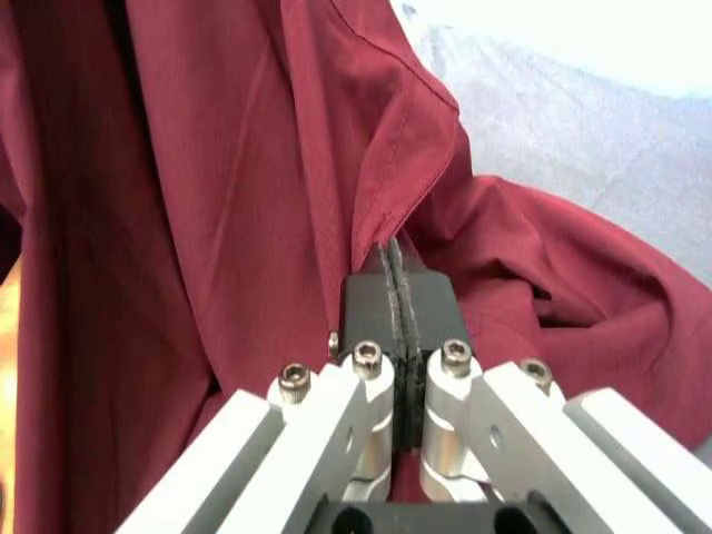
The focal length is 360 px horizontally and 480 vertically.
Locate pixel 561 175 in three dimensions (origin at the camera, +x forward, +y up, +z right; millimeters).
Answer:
(332, 65, 193)

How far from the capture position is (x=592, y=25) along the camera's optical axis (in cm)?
39.2

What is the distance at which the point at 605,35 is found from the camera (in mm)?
386

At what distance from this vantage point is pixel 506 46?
1.560 ft

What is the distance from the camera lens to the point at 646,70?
0.369m

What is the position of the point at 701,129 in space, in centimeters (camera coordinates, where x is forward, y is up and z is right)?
(33.2, 9.7, 32.4)

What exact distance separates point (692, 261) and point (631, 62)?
19.5cm

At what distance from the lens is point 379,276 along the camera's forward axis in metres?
0.122

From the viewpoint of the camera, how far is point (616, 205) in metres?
0.303

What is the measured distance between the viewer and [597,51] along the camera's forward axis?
398 millimetres

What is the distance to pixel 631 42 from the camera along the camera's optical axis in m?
0.371

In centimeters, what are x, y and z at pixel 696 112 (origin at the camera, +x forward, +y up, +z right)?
(34.5, 11.3, 33.2)

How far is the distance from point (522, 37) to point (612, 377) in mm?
392

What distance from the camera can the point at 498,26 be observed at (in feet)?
1.557
